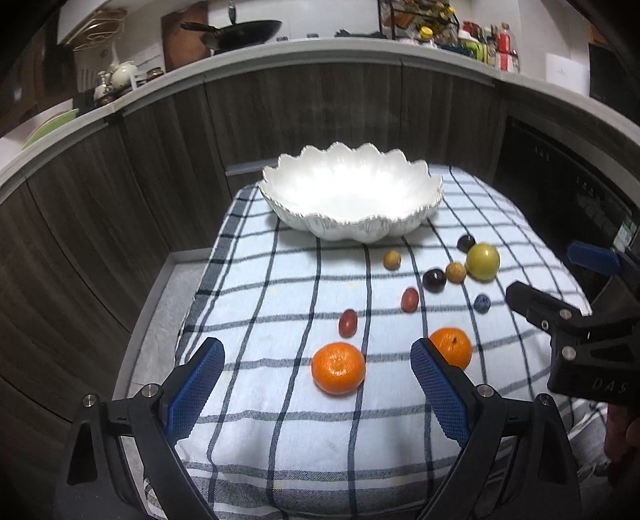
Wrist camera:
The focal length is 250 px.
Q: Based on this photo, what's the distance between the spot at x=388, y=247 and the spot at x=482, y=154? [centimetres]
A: 74.7cm
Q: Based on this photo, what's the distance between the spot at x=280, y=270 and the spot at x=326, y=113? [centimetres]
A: 58.1cm
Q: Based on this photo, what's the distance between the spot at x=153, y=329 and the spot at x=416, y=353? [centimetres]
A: 102.1cm
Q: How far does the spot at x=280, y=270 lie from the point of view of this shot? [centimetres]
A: 30.4cm
